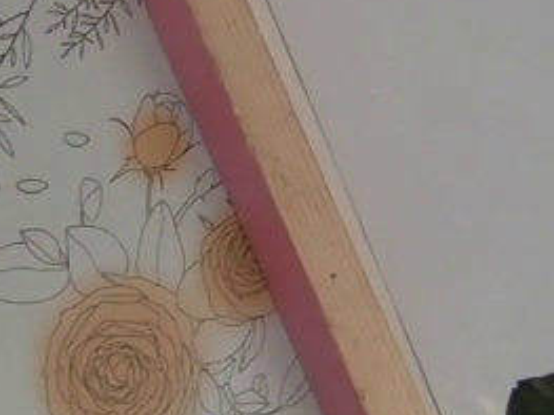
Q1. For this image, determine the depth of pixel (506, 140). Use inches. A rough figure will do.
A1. 11

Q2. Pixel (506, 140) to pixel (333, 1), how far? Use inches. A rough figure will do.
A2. 3

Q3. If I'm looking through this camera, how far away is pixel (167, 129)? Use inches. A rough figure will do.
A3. 9

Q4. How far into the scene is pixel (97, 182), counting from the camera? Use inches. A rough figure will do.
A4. 8

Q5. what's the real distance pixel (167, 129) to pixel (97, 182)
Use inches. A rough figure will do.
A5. 1

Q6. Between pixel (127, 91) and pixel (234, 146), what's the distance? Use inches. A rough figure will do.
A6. 1

